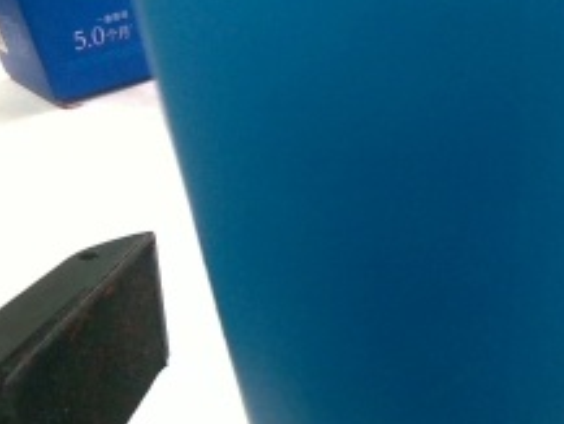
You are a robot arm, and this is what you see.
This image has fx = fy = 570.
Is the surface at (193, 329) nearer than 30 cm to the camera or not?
Yes
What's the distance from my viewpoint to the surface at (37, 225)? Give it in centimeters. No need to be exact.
Roughly 23 cm
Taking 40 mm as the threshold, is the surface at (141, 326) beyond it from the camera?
Yes
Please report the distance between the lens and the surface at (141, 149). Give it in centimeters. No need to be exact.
Roughly 27 cm
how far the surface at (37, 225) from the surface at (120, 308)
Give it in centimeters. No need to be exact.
Roughly 16 cm
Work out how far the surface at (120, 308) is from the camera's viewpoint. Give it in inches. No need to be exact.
Roughly 3 in
